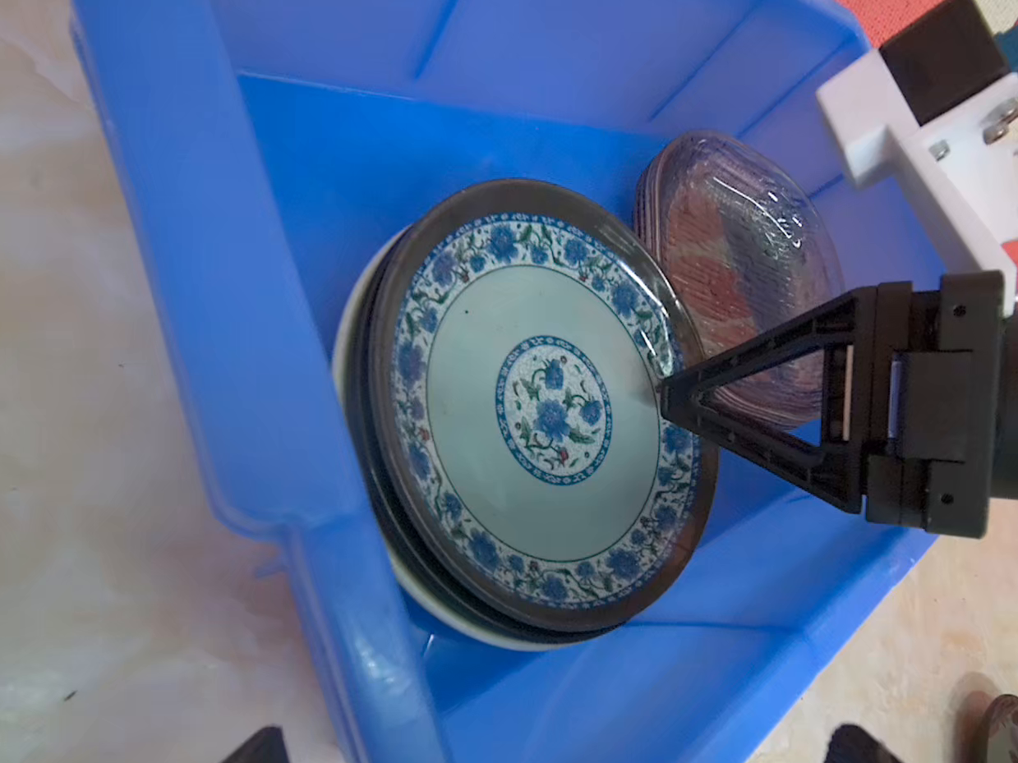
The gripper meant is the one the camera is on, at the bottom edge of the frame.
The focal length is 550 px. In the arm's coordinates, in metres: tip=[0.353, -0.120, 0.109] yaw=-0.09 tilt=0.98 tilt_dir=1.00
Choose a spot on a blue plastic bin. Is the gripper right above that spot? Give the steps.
Blue plastic bin: at (311, 92)
Going straight down, the gripper lands at: (374, 715)
Gap right in the image ≈ -0.050 m
Gap up in the image ≈ 0.198 m
Image right, in the arm's axes = (cos(yaw), sin(yaw)) = (cos(-0.09), sin(-0.09)) = (0.996, -0.090)
Image up, in the arm's axes = (-sin(yaw), cos(yaw)) = (0.090, 0.996)
Move = gap right × image right + gap up × image up = -0.050 × (0.996, -0.090) + 0.198 × (0.090, 0.996) = (-0.032, 0.202) m
Goal = tip + move = (0.353, -0.120) + (-0.032, 0.202) = (0.321, 0.082) m
Distance to move = √((-0.032)² + 0.202²) = 0.205 m
Lined up (within 0.02 m)? 0.205 ≥ 0.02, so no
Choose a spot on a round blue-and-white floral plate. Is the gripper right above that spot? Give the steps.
Round blue-and-white floral plate: at (531, 328)
Going straight down, the gripper lands at: (374, 715)
Gap right in the image ≈ 0.033 m
Gap up in the image ≈ 0.121 m
Image right, in the arm's axes = (cos(yaw), sin(yaw)) = (cos(-0.09), sin(-0.09)) = (0.996, -0.090)
Image up, in the arm's axes = (-sin(yaw), cos(yaw)) = (0.090, 0.996)
Move = gap right × image right + gap up × image up = 0.033 × (0.996, -0.090) + 0.121 × (0.090, 0.996) = (0.044, 0.118) m
Goal = tip + move = (0.353, -0.120) + (0.044, 0.118) = (0.397, -0.002) m
Distance to move = √(0.044² + 0.118²) = 0.126 m
Lined up (within 0.02 m)? 0.126 ≥ 0.02, so no
